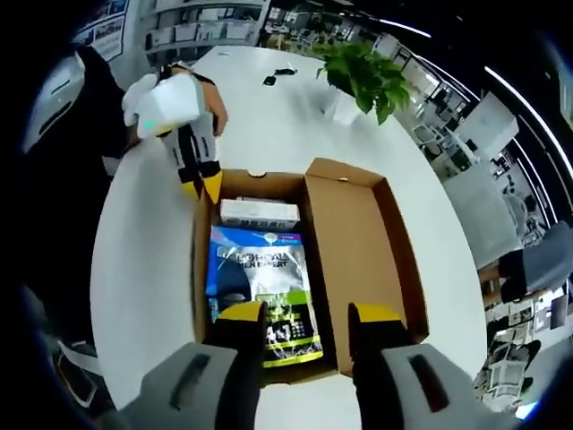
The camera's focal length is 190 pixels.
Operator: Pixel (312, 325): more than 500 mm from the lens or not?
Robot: No.
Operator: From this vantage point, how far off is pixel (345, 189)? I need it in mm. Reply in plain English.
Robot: Looks like 324 mm.
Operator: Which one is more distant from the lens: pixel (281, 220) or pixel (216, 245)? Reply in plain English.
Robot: Looks like pixel (281, 220).
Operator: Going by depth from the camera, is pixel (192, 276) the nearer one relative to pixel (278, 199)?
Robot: Yes.
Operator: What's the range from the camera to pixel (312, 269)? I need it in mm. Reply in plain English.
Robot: 256 mm from the camera.
